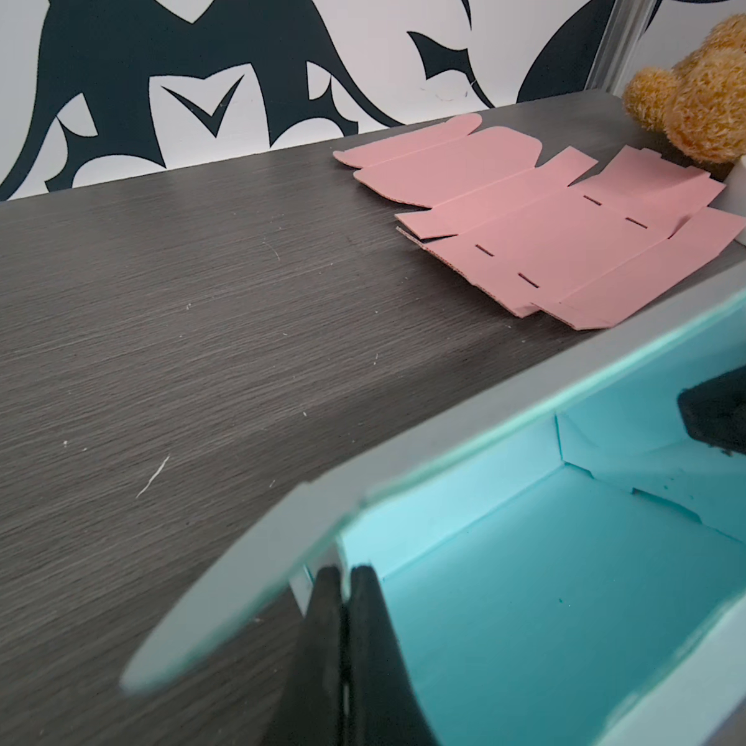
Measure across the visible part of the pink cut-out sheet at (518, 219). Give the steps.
Actual size ≈ 27.4 cm
Edges: (373, 189), (709, 259)
Size in the image = sqrt((709 - 373)^2 + (259 - 189)^2) = 343 px
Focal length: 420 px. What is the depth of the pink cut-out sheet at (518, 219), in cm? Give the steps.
Distance from the camera = focal length * actual size / size in the image = 420 * 27.4 / 343 = 33.6 cm
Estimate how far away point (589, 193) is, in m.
0.401
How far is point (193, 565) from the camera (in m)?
0.187
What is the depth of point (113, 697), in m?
0.157
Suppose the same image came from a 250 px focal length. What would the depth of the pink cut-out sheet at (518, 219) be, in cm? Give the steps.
Distance from the camera = focal length * actual size / size in the image = 250 * 27.4 / 343 = 20.0 cm
